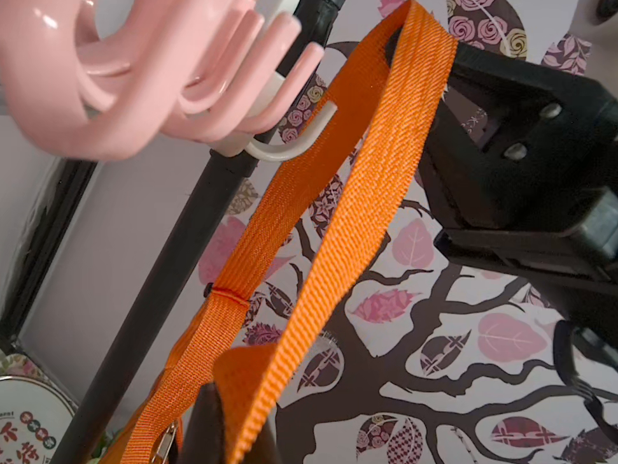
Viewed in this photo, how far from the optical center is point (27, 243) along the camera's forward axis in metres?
0.67

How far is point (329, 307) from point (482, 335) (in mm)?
548

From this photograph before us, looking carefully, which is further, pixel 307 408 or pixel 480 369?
pixel 307 408

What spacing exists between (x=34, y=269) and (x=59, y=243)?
64 millimetres

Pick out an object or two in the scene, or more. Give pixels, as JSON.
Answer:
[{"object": "white prong", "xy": [311, 133]}]

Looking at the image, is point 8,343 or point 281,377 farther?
point 8,343

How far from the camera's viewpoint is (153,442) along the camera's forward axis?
0.611ft

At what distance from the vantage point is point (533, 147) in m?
0.18

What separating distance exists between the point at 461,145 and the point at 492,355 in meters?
0.48

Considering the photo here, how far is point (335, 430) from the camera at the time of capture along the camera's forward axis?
66.7 cm

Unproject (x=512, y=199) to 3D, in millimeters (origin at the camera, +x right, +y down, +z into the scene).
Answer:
(76, -13, 185)

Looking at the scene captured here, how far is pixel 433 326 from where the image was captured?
615mm

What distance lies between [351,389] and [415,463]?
0.373 ft

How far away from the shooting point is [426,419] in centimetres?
64.0

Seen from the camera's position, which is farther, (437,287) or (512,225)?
(437,287)

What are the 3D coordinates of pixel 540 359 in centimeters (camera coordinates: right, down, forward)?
(26.2, 13.5, 60.3)

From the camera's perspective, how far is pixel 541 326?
59.5cm

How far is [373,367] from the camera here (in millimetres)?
639
